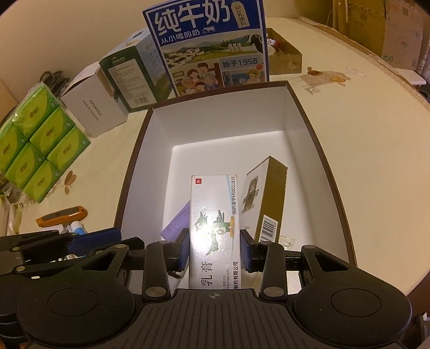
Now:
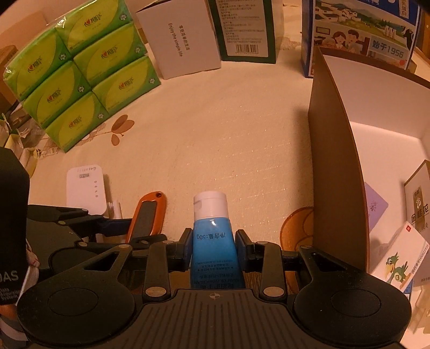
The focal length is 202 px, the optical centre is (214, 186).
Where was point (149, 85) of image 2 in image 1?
[83, 145]
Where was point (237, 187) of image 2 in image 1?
hidden
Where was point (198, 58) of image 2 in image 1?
[109, 119]
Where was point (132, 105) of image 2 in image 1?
[74, 162]
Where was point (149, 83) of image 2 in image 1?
[82, 144]
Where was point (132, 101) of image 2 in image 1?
[74, 160]
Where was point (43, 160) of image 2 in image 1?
[25, 210]
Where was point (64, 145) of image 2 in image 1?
[37, 198]
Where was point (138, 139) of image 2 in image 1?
[78, 188]
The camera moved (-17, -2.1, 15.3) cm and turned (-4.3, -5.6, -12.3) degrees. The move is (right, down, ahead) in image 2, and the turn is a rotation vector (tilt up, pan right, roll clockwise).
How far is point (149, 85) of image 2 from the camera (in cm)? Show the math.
Same point in image 1: (83, 145)
Lens distortion: too large to triangulate
Depth: about 37.9 cm
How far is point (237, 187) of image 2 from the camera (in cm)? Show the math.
Same point in image 1: hidden, so can't triangulate
Depth: about 23.6 cm
